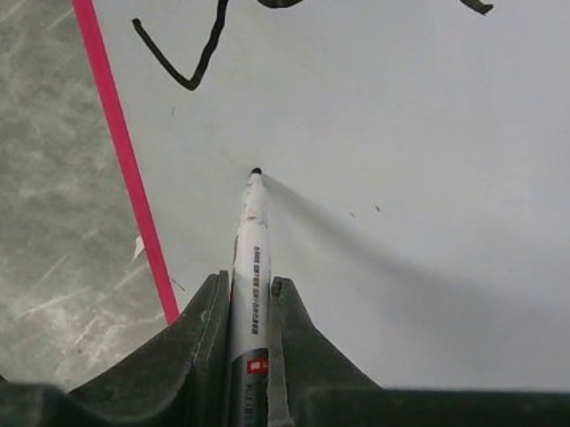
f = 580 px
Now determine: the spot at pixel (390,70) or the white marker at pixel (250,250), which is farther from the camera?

The spot at pixel (390,70).

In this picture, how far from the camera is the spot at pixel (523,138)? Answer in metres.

I'd say 0.174 m.

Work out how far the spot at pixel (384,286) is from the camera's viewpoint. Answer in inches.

The camera is 8.1 in from the spot at pixel (384,286).

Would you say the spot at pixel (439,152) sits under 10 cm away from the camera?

no

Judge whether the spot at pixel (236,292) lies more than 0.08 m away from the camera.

yes

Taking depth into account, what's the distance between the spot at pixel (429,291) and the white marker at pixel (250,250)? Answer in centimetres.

The distance is about 8.1 cm.

